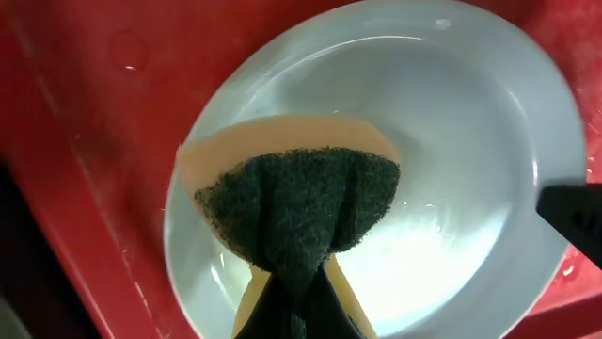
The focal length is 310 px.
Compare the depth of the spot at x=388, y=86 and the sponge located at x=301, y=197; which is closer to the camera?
sponge located at x=301, y=197
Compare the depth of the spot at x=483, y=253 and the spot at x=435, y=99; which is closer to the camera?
spot at x=435, y=99
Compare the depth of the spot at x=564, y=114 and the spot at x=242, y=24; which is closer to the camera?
spot at x=242, y=24
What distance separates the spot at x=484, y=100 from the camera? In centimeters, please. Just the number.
13.6
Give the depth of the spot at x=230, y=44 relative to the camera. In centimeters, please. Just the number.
11.9
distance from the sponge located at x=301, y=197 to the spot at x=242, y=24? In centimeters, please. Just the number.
7.8
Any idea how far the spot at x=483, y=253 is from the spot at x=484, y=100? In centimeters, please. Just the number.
8.7
